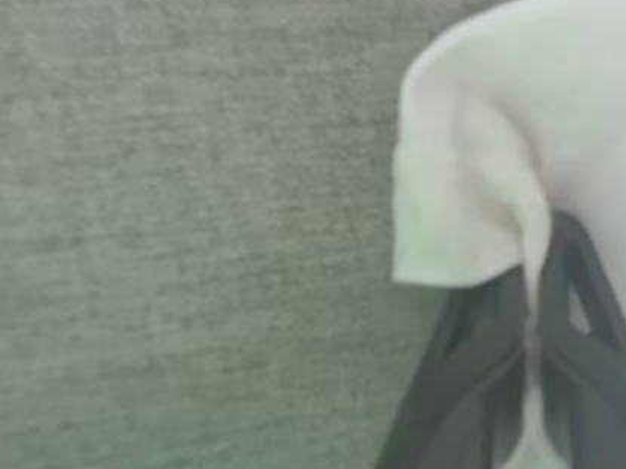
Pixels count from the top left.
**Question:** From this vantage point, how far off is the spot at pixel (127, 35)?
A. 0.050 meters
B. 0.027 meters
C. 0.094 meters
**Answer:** C. 0.094 meters

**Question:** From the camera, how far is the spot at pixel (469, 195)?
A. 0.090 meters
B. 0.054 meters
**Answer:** A. 0.090 meters

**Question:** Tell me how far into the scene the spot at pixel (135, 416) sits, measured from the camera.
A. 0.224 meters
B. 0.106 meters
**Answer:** B. 0.106 meters

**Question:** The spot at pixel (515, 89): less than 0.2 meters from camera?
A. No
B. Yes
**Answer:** B. Yes

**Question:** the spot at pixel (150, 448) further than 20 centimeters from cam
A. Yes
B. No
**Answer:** B. No

